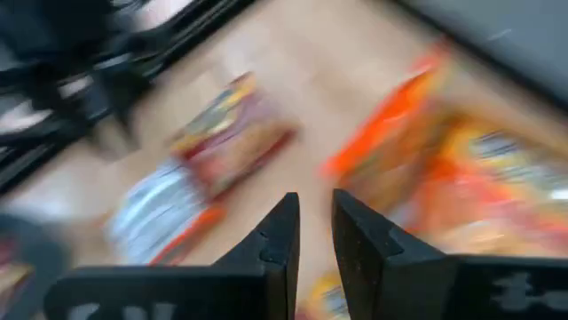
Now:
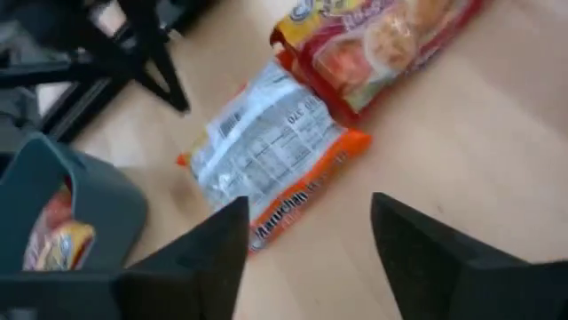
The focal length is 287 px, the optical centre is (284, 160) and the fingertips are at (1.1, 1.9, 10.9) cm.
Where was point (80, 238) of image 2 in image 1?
[18, 275]
